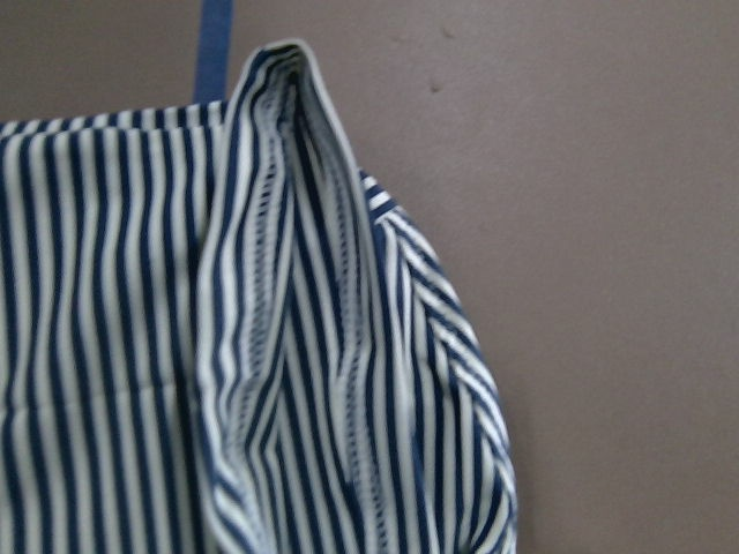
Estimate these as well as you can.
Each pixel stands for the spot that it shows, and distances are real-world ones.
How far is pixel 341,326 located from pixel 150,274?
5.6 cm
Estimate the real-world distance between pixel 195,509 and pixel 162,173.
9.5 cm
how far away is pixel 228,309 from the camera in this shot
14.9 cm
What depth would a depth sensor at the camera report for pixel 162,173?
15.7 cm
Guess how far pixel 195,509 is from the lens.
14.4 cm
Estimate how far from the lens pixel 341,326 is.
15.6 cm
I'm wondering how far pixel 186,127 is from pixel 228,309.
5.9 cm
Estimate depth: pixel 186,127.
16.3 cm
